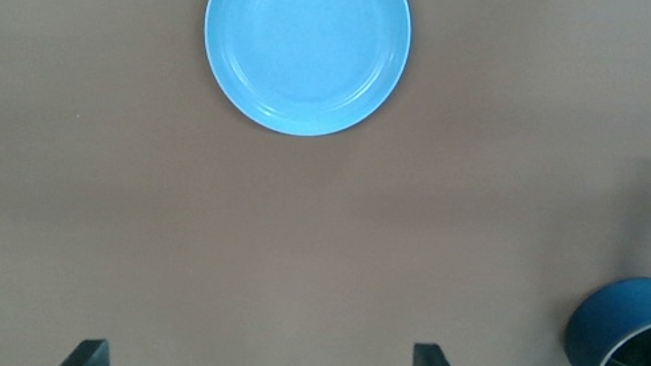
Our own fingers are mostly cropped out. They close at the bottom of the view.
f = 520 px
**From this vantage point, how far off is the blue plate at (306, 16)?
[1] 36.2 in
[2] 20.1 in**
[2] 20.1 in

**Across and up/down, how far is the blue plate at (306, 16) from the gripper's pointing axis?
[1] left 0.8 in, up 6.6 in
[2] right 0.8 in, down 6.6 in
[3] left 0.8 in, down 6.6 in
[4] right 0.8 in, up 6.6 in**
[4] right 0.8 in, up 6.6 in

